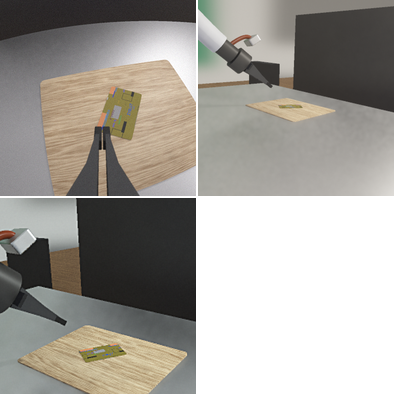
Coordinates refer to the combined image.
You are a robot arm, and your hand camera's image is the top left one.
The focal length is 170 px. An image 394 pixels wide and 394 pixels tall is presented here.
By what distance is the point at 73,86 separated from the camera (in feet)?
0.938

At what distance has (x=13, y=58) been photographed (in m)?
0.335

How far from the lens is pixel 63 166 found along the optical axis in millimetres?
208

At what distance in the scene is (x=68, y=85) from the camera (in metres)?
0.287

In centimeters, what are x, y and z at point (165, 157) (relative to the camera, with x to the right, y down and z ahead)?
(9.6, 8.5, 21.4)

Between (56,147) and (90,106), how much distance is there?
0.271 feet

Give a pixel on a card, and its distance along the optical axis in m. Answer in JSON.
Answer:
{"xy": [120, 112], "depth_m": 0.256}

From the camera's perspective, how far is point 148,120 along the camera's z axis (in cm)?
24.8

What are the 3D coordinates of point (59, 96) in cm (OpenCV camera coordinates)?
(-6.5, -0.3, 27.4)

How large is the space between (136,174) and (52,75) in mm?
223

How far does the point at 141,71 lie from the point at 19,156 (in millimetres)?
258

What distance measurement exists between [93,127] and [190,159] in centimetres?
15.6

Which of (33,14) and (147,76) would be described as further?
(33,14)

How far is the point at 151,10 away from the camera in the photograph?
64.9 centimetres

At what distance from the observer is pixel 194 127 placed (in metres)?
0.239

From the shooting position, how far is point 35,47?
355 millimetres
